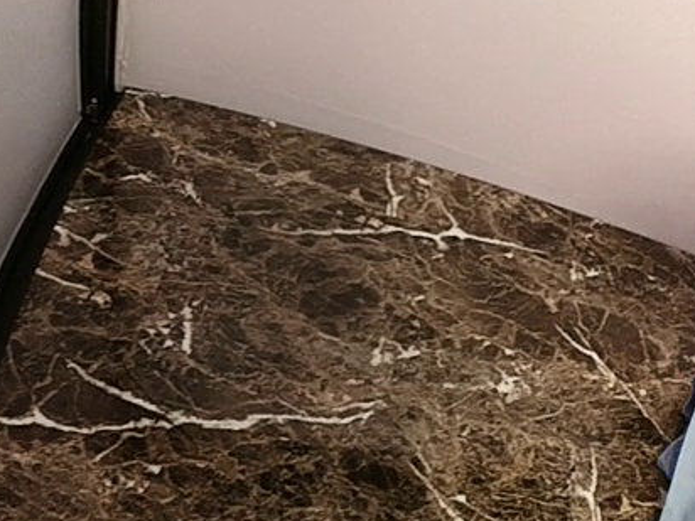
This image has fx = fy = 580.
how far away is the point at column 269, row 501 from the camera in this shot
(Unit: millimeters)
About 363 mm.
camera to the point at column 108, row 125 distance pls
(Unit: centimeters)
About 51.2 cm.
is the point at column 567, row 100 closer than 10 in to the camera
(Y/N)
N.
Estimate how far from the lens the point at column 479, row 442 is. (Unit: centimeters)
About 43.1 cm.
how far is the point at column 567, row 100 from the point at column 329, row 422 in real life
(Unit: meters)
About 0.379 m.
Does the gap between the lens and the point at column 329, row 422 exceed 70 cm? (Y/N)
N.
